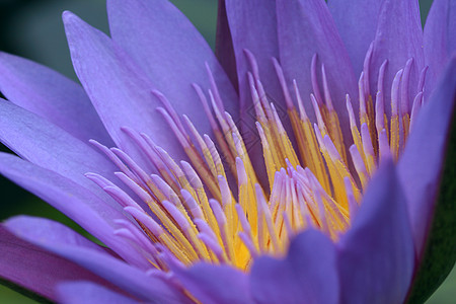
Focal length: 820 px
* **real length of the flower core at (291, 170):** 4.7 cm
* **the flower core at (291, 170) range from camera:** 12.1 cm
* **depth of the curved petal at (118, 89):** 12.0 cm
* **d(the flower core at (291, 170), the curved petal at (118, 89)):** 2.8 cm
